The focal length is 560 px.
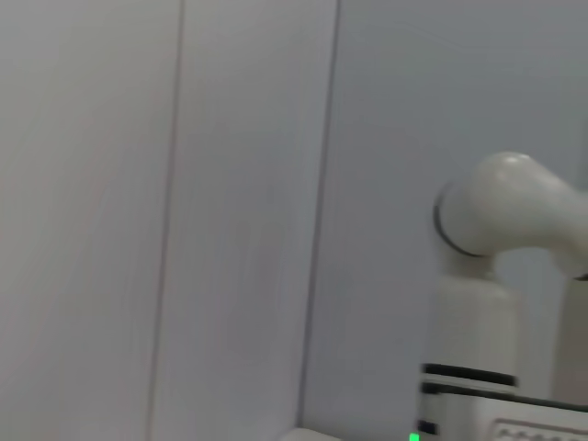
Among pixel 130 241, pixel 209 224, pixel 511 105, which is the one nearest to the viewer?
pixel 130 241

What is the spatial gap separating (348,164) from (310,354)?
1.075ft

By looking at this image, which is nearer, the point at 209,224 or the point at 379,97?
the point at 209,224

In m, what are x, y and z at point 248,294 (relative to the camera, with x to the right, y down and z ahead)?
(-0.054, 0.098, 0.766)

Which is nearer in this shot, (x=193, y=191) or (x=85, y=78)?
(x=85, y=78)

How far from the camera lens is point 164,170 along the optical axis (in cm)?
58.5

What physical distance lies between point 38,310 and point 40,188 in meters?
0.10

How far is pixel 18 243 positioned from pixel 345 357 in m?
0.62

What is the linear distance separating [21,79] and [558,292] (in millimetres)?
760

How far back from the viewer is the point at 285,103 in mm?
807

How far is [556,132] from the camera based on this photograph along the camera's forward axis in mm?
834

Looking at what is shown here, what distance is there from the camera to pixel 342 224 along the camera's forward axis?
942 millimetres

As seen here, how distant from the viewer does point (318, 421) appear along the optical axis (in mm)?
948

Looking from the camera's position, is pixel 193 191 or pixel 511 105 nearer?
pixel 193 191

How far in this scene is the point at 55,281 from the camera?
47.5 centimetres

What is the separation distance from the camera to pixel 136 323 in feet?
1.87

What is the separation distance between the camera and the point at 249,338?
782mm

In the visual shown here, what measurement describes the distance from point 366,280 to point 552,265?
28.0cm

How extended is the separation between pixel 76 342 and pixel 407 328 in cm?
55.8

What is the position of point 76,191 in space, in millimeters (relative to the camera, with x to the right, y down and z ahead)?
(-182, -27, 486)

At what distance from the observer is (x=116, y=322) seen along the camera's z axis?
54.5 centimetres

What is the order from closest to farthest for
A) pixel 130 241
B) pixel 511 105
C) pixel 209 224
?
pixel 130 241, pixel 209 224, pixel 511 105

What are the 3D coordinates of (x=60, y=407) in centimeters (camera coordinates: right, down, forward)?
(-19.9, 16.2, 49.5)
